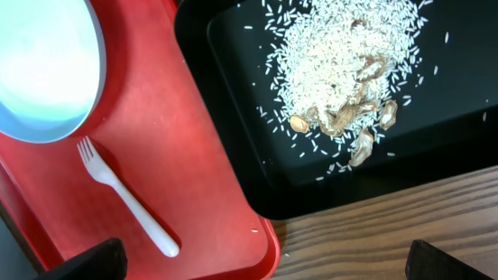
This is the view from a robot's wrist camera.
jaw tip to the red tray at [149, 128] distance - 22.9 cm.
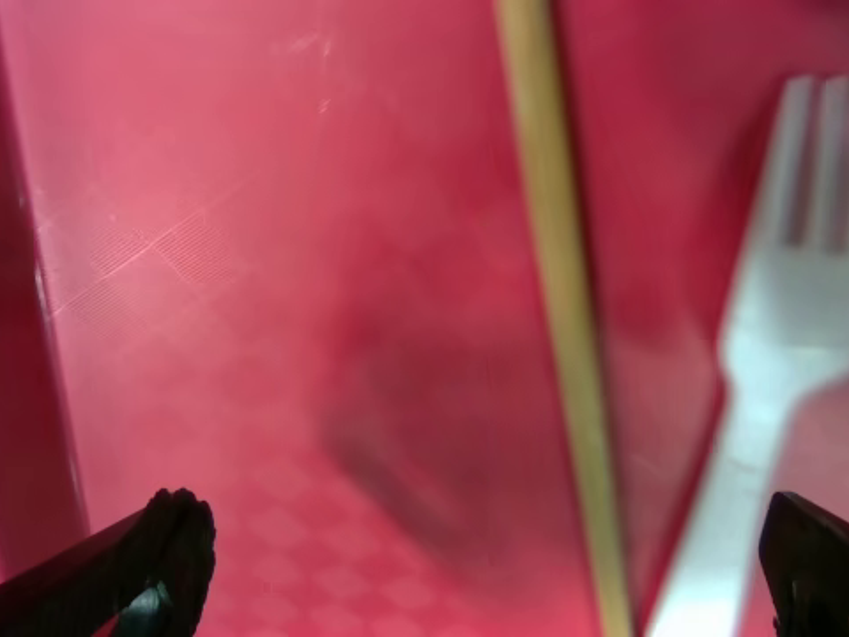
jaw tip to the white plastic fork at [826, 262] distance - 7.3 cm.
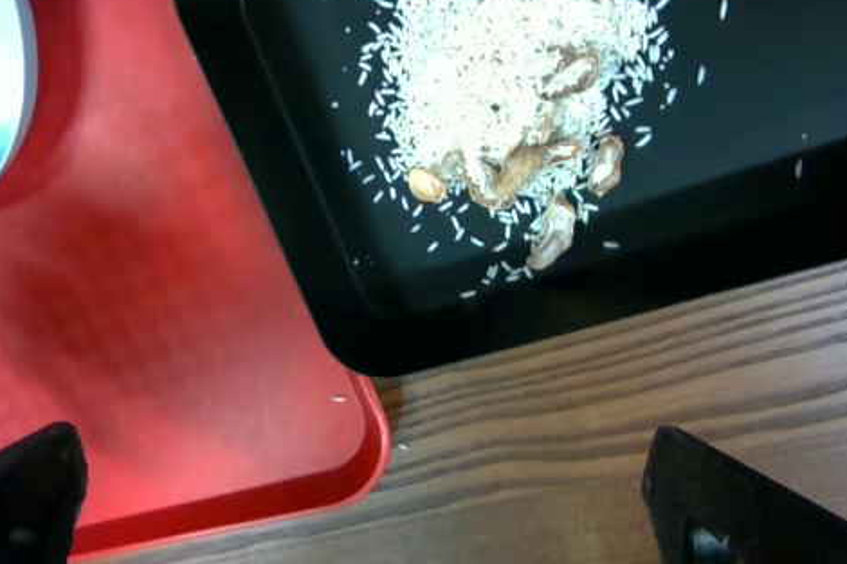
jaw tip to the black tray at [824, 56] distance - 22.8 cm.
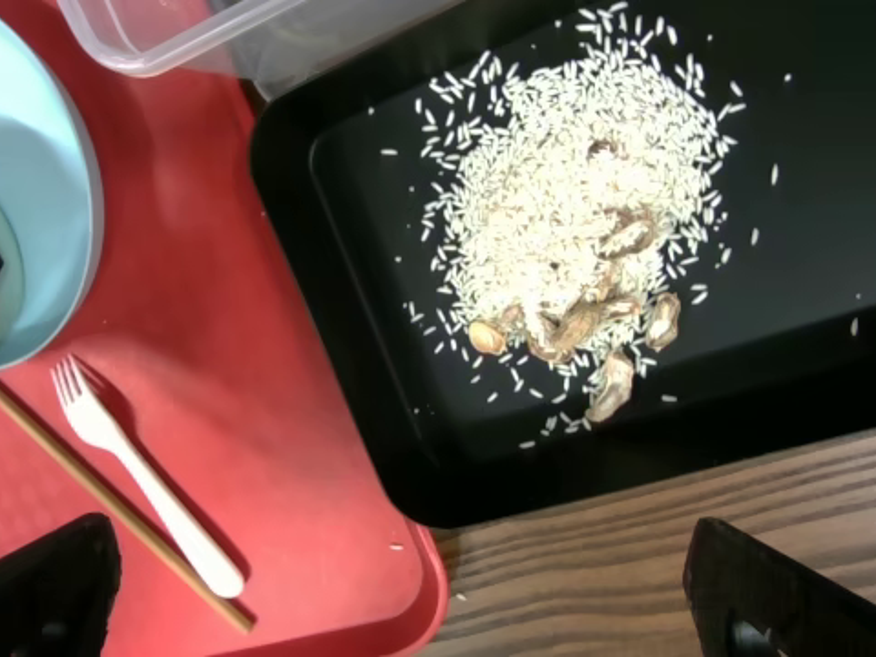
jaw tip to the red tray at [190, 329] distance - 22.9 cm.
